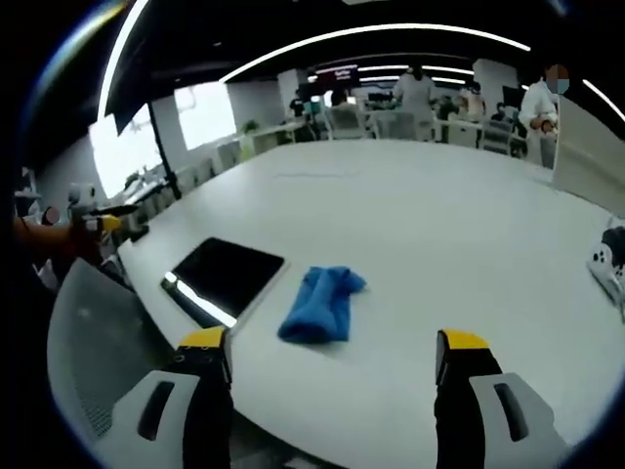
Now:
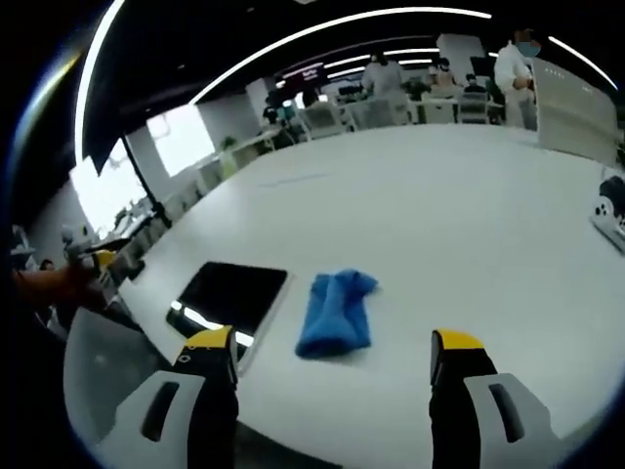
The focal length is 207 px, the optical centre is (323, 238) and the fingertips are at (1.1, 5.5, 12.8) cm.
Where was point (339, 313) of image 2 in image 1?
[325, 304]
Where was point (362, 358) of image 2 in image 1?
[340, 350]
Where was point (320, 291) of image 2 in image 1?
[311, 282]
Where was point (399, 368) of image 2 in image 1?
[373, 367]
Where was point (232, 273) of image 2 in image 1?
[232, 252]
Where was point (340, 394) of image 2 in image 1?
[312, 380]
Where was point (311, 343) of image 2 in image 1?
[293, 326]
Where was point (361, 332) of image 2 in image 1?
[342, 327]
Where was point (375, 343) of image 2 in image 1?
[354, 339]
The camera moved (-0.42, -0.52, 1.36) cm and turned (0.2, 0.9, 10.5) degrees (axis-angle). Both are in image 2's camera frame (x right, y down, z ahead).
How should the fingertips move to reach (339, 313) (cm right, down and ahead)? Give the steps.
Match in image 1: (325, 304)
Lens distortion: small
With the camera's turn undone = (325, 304) rotated by (-0.2, -0.9, -10.5) degrees = (334, 304)
Shift in y = 304 - 313 = -9 px, too small to triangulate
Estimated depth ≈ 17.9 cm
Right of the camera ≈ 1.4 cm
Down from the camera ≈ 6.8 cm
Offset = (right, down, depth) - fingertips = (1.4, 6.8, 17.9) - (1.1, 5.5, 12.8) = (0.3, 1.3, 5.1) cm
Would the fingertips close on that exact spot? no
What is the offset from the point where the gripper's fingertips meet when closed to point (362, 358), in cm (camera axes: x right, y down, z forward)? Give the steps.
Match in image 1: (340, 350)
Lens distortion: too large to triangulate
Estimated depth ≈ 17.1 cm
Right of the camera ≈ 3.7 cm
Down from the camera ≈ 11.4 cm
Offset = (right, down, depth) - fingertips = (3.7, 11.4, 17.1) - (1.1, 5.5, 12.8) = (2.6, 5.9, 4.3) cm
Would the fingertips close on that exact spot? no
